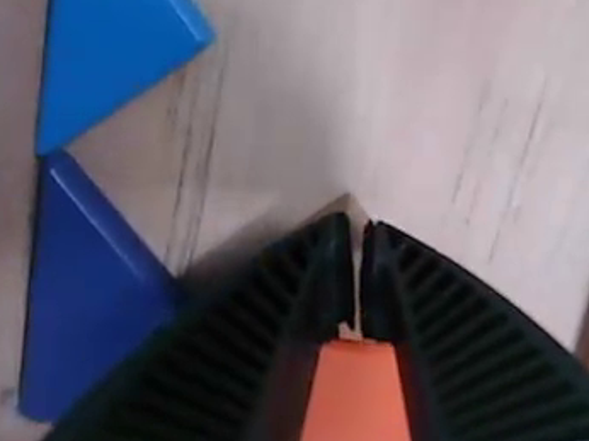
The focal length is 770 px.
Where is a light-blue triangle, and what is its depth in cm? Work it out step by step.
Location: (125, 24)
Opposite edges: (49, 1), (202, 16)
Span in pixels = √((202 - 49)² + (16 - 1)²) = 154 px
Physical span ≈ 2.3 cm
Distance from the camera = focal length × physical span / span in pixels = 770 × 2.3 / 154 = 11.5 cm
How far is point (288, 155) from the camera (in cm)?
13.5
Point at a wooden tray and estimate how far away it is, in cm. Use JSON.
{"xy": [484, 40], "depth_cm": 13.3}
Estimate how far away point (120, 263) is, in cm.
13.0
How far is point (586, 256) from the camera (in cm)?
14.1
